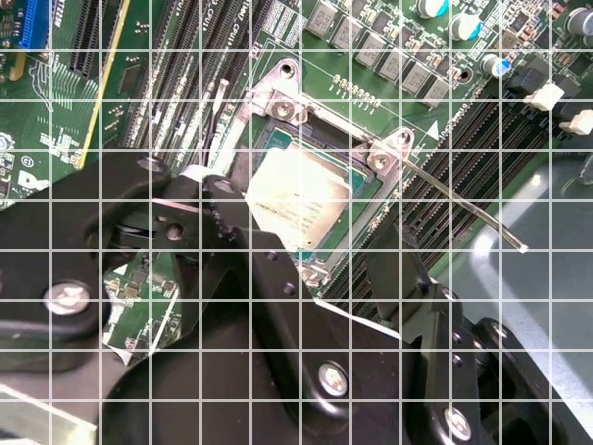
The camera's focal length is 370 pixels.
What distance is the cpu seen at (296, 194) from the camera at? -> 0.160 m
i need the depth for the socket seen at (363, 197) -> 0.170 m
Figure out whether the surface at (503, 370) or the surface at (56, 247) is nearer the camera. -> the surface at (56, 247)
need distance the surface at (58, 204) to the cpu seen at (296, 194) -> 0.101 m
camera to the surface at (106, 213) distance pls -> 0.077 m
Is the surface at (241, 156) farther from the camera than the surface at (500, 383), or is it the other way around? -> the surface at (241, 156)
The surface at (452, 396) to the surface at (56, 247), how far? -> 0.080 m
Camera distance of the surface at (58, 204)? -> 0.072 m
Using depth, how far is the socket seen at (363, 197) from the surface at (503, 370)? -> 0.092 m
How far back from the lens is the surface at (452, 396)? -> 0.073 m
